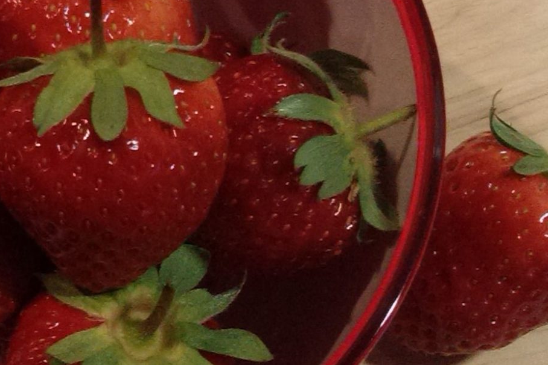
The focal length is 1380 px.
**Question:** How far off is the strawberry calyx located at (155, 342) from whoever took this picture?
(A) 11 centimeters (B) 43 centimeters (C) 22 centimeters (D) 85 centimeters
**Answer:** C

